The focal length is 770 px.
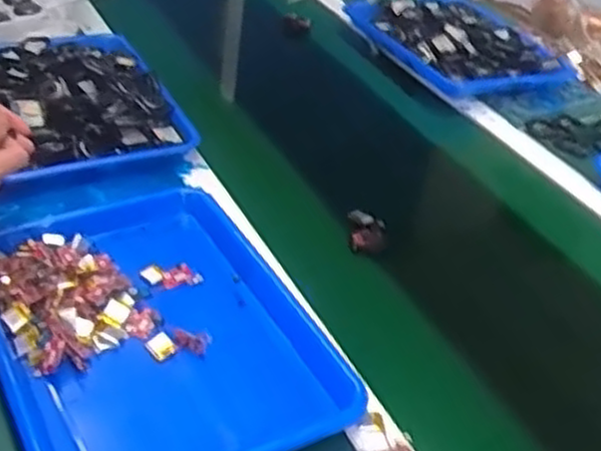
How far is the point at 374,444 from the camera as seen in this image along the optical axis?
1.956 feet

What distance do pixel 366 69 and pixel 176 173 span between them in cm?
44.4

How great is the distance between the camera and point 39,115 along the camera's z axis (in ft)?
2.82

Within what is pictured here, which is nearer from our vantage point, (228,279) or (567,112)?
(228,279)

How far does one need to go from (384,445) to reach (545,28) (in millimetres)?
1076

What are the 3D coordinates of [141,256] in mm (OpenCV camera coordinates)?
(-159, 31, 767)

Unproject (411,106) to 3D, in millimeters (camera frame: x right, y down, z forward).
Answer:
(172, -185, 1214)

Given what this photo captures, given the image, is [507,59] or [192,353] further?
[507,59]

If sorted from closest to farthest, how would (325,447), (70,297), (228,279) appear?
(325,447) → (70,297) → (228,279)

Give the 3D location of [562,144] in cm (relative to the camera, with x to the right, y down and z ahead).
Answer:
(34.2, -10.6, 102.5)

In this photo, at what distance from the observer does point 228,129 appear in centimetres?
155.2

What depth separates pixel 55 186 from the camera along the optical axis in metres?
0.81

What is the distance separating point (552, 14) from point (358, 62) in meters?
0.39

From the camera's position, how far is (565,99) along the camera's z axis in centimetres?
111.6

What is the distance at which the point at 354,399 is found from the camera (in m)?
0.59

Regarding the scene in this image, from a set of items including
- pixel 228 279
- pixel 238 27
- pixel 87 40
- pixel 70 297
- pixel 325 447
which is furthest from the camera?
pixel 238 27

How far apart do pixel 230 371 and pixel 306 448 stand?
0.319 feet

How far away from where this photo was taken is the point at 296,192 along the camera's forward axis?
1.64 metres

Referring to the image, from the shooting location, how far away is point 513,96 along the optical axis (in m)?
1.10

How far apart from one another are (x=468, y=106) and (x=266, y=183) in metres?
0.65

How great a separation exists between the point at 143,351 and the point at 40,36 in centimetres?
57.9

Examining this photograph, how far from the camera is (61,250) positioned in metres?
0.69

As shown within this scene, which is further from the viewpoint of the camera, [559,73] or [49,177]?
[559,73]
